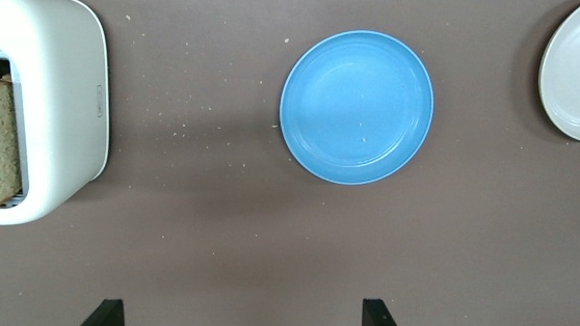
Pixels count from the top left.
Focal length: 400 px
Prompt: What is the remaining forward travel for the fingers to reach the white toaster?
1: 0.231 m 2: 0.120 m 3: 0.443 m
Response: 1

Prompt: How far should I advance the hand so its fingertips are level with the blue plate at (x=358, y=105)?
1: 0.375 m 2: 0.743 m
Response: 1

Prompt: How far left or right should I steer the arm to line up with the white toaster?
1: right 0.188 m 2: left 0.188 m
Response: 2

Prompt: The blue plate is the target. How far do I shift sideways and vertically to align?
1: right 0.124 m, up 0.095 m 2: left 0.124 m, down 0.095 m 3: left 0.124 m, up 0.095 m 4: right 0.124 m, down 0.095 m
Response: 1

